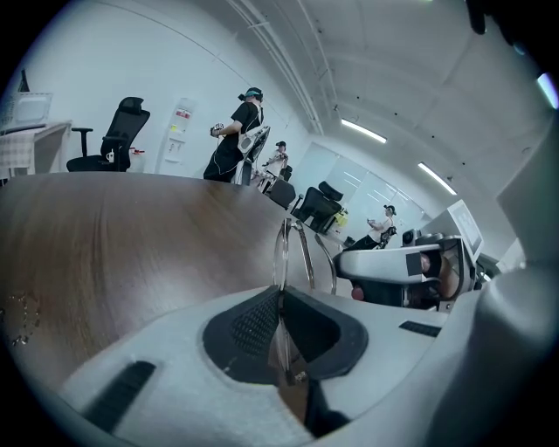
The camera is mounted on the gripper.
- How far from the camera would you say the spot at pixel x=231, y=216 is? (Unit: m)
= 0.44
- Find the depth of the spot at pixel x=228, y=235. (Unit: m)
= 0.34
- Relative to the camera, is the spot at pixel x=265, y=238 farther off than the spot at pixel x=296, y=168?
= No.
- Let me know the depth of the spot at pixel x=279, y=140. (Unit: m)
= 3.17
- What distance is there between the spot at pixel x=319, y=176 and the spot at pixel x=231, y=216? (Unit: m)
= 3.98
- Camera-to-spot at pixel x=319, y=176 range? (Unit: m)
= 3.90
